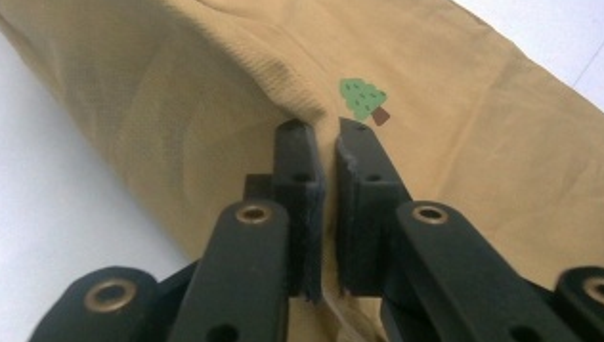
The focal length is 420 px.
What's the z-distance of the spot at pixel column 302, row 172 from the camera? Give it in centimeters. ~9.1 cm
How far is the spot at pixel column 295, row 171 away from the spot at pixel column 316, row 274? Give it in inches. ~0.9 in
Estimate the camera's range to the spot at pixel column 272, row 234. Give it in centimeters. ~7.4 cm
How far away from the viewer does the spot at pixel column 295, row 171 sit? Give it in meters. ~0.092 m
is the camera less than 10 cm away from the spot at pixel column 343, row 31 No
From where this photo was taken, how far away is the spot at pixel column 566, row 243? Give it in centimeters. ~20.6 cm
